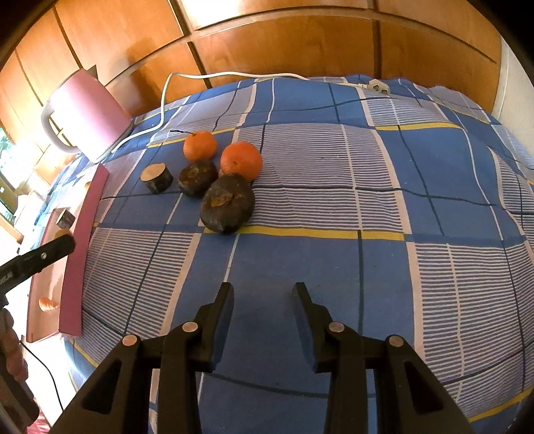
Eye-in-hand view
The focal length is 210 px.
What's the grasp width for the dark fruit located at (227, 207)? Answer: approximately 45 millimeters
Checking: how far is the pink kettle located at (104, 116) from my camera right now? Answer: approximately 290 millimeters
